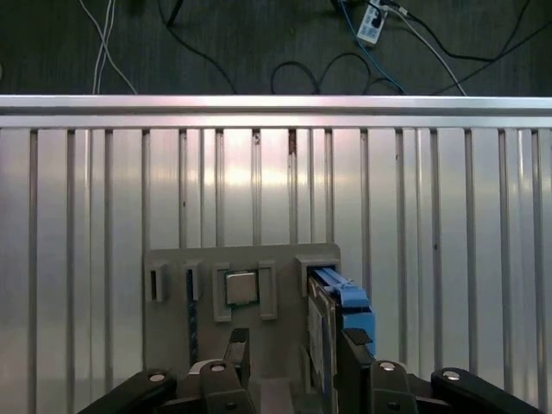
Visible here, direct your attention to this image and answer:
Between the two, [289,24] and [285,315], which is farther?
[289,24]

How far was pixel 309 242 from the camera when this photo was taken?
37.2 centimetres

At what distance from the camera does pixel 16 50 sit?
1210 mm

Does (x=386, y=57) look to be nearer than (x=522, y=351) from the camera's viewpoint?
No

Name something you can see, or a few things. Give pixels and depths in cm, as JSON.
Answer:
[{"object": "chip", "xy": [242, 290], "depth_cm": 35.2}, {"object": "stand", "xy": [172, 262], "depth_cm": 35.8}]

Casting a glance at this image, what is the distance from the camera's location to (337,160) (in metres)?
0.377

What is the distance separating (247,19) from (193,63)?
0.250m

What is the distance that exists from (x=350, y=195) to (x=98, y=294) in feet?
0.958

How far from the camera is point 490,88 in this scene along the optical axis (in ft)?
4.132

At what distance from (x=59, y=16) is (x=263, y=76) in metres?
0.765

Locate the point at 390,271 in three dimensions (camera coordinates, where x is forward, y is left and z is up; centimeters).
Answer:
(37.6, -12.8, -6.6)

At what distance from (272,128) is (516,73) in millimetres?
1337

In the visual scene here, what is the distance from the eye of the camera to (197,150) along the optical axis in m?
0.372

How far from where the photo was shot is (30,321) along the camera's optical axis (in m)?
0.362

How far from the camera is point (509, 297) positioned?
38.1 cm

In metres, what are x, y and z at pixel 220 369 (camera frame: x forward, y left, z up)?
(0.109, 0.017, -0.051)

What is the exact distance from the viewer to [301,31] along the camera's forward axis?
4.030 feet
